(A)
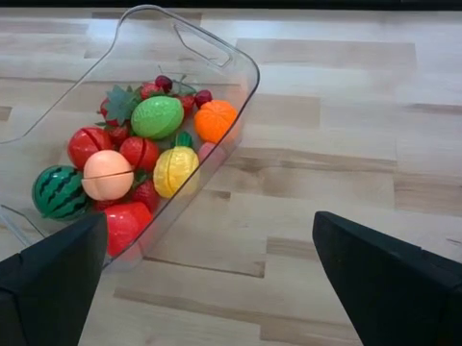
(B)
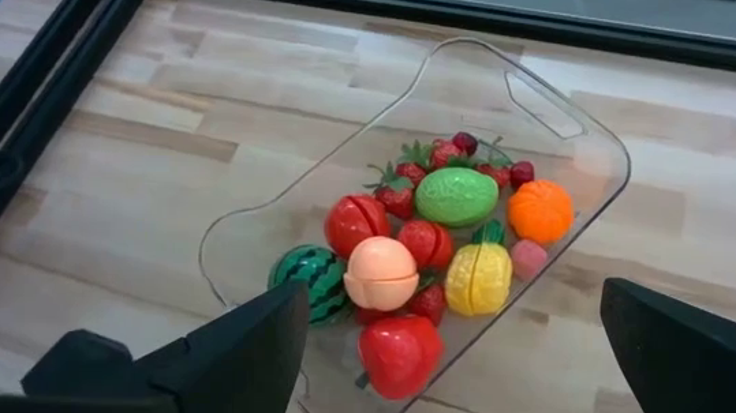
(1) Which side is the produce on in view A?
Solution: left
